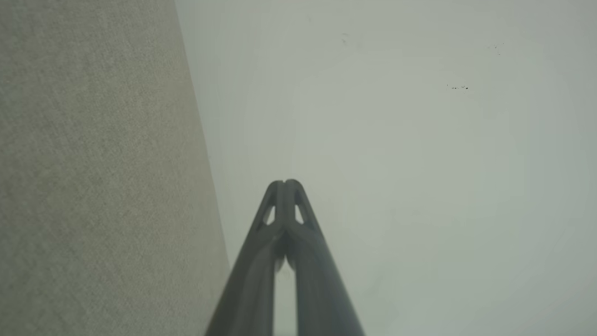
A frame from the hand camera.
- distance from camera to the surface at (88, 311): 6.8 inches.
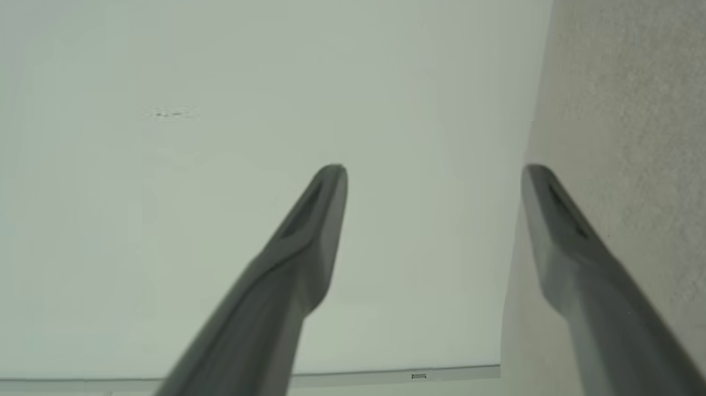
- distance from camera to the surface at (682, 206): 6.9 inches.
